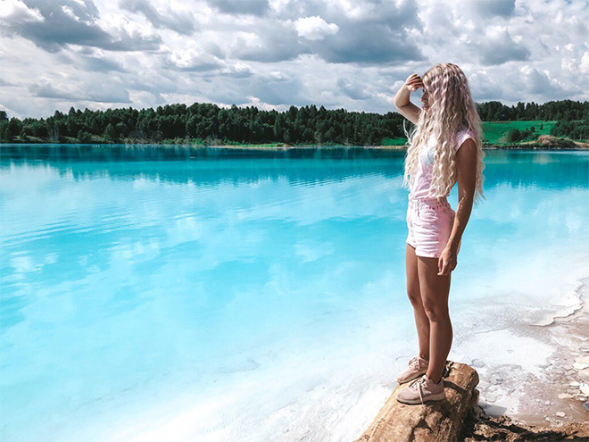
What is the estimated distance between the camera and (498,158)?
66812 mm

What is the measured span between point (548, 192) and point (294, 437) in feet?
79.9

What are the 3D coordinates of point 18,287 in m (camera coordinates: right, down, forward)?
(-5.48, 1.31, 8.97)

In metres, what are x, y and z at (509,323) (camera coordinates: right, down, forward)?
(2.86, 1.37, 6.03)

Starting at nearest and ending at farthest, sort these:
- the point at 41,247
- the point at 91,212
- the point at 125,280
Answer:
the point at 125,280 < the point at 41,247 < the point at 91,212

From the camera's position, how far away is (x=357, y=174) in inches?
1382

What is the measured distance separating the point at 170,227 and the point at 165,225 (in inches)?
12.5

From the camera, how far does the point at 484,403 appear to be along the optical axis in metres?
3.86

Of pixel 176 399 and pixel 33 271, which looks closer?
pixel 176 399

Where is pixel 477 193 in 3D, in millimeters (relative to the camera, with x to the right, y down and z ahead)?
(1345, -204, 3330)

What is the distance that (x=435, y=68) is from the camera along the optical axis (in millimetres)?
2885

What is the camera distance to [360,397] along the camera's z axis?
445cm

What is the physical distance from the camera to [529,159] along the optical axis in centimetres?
6316

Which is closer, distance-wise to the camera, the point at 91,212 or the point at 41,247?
the point at 41,247

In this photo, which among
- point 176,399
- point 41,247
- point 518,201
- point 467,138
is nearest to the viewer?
point 467,138

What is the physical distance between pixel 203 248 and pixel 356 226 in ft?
17.5

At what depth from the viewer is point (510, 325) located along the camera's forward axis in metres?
5.95

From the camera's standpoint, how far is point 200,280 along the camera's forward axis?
9.21 m

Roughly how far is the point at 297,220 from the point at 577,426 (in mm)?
12606

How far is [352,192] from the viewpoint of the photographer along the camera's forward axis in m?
23.3

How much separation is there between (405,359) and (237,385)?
1.97m

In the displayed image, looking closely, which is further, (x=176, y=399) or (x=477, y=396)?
(x=176, y=399)

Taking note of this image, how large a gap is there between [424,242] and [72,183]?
2756cm
